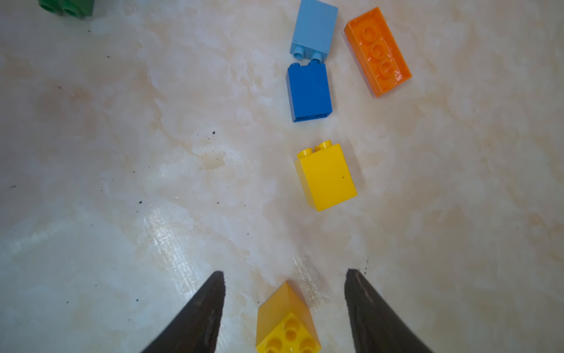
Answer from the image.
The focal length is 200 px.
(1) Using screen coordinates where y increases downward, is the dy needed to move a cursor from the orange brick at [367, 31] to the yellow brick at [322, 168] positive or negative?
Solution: positive
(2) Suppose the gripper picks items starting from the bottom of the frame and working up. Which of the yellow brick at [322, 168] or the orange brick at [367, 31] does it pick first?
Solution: the yellow brick
